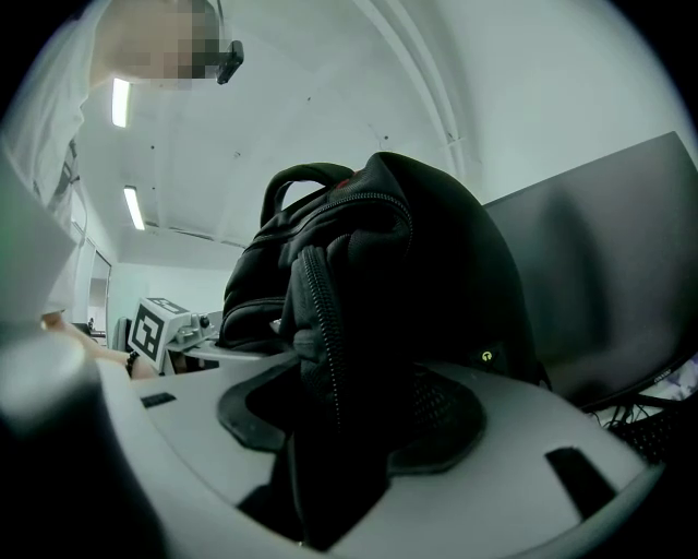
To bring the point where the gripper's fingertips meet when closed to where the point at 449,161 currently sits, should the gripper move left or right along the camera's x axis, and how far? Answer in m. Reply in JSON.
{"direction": "right", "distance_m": 1.384}

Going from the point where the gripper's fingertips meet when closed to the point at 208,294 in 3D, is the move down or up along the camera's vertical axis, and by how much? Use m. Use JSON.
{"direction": "down", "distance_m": 0.363}

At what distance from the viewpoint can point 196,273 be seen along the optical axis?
3078 millimetres

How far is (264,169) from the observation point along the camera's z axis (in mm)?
2158

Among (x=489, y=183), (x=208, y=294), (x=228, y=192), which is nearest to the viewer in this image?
(x=489, y=183)

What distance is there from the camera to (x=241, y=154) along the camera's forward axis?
5.878 feet

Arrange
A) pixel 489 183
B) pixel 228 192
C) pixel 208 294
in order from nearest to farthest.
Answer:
pixel 489 183 → pixel 228 192 → pixel 208 294

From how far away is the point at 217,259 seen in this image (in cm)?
354.1

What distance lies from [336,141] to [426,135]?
4.347 feet

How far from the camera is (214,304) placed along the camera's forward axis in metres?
3.28

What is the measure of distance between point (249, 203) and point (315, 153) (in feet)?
5.37

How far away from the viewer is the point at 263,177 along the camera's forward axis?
7.531 feet

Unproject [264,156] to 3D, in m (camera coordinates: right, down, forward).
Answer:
(-1.242, -1.759, 1.942)

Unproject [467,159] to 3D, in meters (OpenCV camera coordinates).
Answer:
(1.737, -1.720, 1.814)

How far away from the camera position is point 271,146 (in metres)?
1.82

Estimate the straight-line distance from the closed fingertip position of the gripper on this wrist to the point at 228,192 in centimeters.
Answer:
349.6

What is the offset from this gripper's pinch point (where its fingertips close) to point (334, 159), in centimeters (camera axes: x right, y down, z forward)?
(-22.8, -187.6, 214.8)

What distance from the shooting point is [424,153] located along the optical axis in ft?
6.92

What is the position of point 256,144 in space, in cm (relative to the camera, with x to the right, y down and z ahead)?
(-127.1, -181.7, 172.9)

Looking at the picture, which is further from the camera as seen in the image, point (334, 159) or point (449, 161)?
point (334, 159)

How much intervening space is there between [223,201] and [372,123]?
2.88 m

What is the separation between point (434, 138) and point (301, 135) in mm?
1914

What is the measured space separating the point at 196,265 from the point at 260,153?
120.64 inches

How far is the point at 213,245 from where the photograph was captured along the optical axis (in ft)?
11.46

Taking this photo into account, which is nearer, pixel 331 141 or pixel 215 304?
pixel 331 141

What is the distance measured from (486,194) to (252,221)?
4468mm

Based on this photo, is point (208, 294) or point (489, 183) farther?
point (208, 294)
